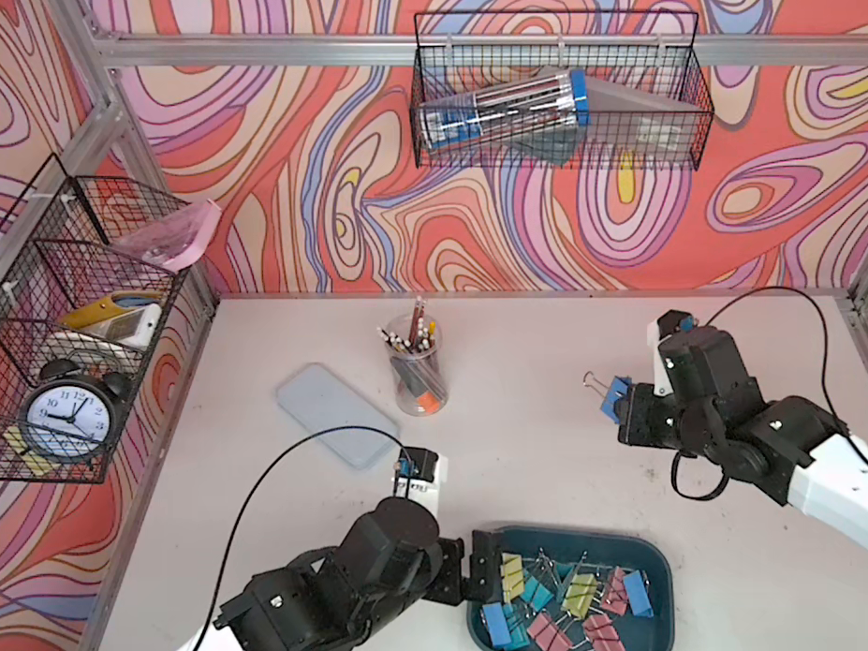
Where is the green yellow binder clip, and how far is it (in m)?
(581, 590), 0.872 m
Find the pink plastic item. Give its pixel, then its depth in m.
(175, 241), 0.786 m
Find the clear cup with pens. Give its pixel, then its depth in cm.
(412, 346), 94.5 cm
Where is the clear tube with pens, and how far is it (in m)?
(547, 105), 0.797 m
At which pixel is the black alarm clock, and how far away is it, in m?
(70, 419), 0.688 m
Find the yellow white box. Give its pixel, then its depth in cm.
(133, 318), 75.4 cm
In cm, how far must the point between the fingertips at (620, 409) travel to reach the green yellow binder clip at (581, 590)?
24.2
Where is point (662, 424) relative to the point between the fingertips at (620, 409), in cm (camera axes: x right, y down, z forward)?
2.1, 0.6, -12.9
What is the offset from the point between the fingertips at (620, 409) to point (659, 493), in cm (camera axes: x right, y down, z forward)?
8.3, 13.0, 15.7
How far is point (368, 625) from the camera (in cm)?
56.2
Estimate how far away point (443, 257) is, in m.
1.205
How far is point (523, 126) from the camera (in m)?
0.813
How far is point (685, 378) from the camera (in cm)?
62.2
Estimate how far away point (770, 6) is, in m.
0.897
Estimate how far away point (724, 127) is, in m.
1.034
